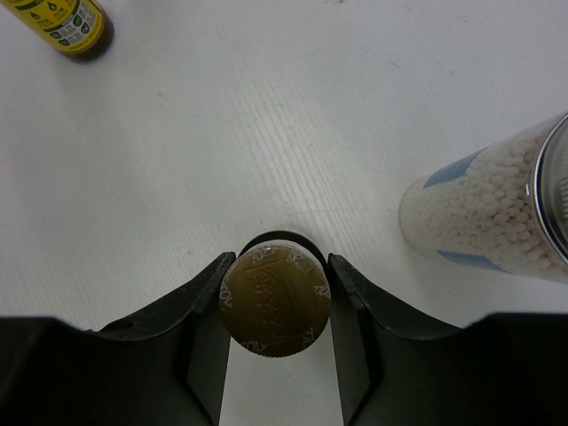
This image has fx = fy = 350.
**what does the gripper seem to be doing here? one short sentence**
It seems to be grasping a round-topped object standing on the white surface.

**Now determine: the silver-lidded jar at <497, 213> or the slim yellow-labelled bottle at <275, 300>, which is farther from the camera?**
the silver-lidded jar

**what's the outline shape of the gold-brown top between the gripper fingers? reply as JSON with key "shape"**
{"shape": "round"}

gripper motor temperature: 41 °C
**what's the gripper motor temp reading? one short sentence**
The gripper motor temperature is 41 °C.

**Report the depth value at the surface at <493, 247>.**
13.2 centimetres

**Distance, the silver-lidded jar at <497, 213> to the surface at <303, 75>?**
16.6 centimetres

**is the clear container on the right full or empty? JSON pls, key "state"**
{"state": "full"}

